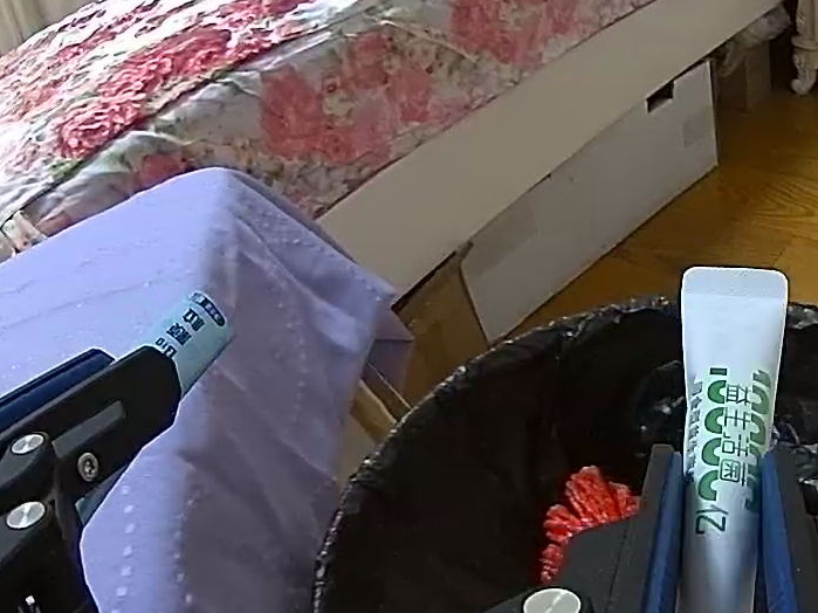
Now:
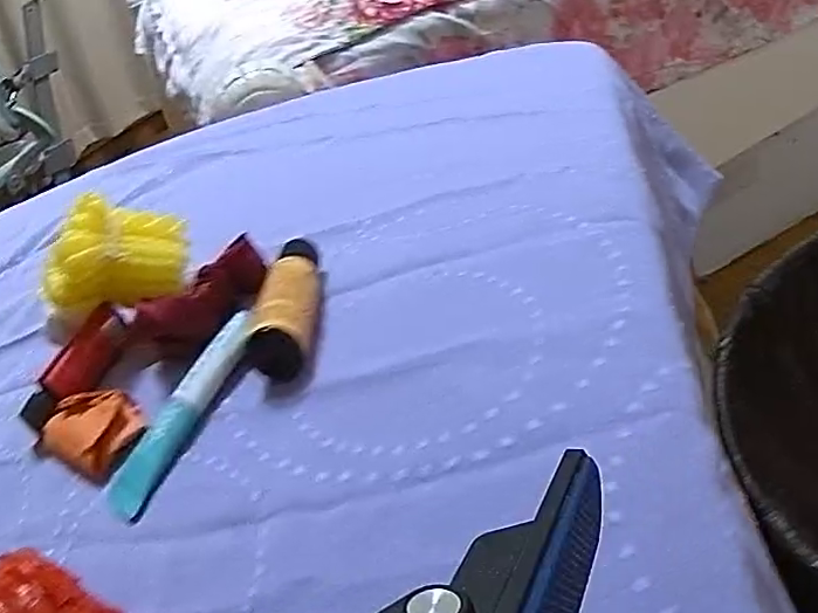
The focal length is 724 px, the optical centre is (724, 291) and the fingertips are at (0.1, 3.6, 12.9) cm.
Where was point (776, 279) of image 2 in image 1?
[392, 451]
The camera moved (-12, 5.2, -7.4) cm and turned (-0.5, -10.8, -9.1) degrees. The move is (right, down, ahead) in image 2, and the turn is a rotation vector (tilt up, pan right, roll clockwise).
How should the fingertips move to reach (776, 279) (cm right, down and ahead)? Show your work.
Match in image 1: (392, 451)
Lens distortion: too large to triangulate
Estimated depth ≈ 37.0 cm
Right of the camera = (x - centre x) × depth / focal length = (776 - 724) × 37.0 / 724 = 2.7 cm
Down from the camera = (y - centre y) × depth / focal length = (279 - 291) × 37.0 / 724 = -0.6 cm
Offset = (right, down, depth) - fingertips = (2.7, -0.6, 37.0) - (0.1, 3.6, 12.9) = (2.6, -4.2, 24.1) cm
Between the fingers? no
